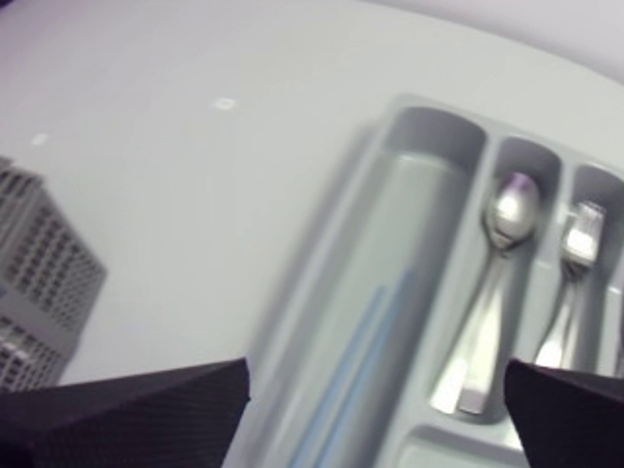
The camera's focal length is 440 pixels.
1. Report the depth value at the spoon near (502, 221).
Roughly 32.3 centimetres.
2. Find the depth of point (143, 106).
Roughly 45.6 centimetres.
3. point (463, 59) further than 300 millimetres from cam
Yep.
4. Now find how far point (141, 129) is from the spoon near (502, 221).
Roughly 36.1 centimetres.
